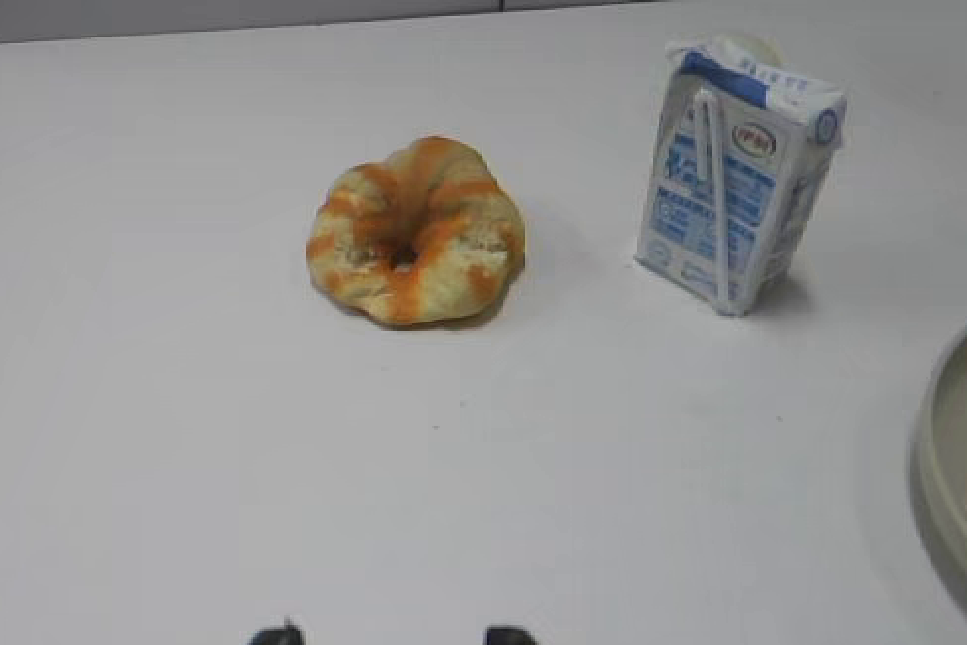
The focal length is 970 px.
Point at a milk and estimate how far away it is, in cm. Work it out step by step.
Location: (752, 117)
Endpoints: (654, 163), (820, 188)
Size in pixels = √((820 - 654)² + (188 - 163)²) = 168 px
Physical size ≈ 6.7 cm
Depth = focal length · physical size / size in pixels = 970 · 6.7 / 168 = 38.7 cm
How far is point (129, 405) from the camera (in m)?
0.426
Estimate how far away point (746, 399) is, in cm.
41.8
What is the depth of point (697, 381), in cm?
42.5
